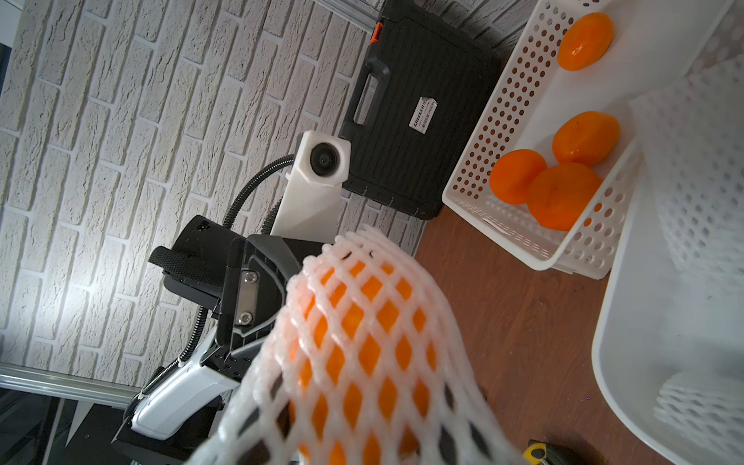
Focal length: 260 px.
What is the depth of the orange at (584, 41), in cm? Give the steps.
Real size: about 5.3 cm
Opposite edges: (570, 27), (600, 56)
Apparent size = sqrt((600 - 570)^2 + (56 - 27)^2) = 42 px
Distance = focal length * real size / apparent size = 260 * 5.3 / 42 = 32.8 cm
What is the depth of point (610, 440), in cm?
23.2
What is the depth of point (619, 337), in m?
0.208
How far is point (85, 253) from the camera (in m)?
0.584
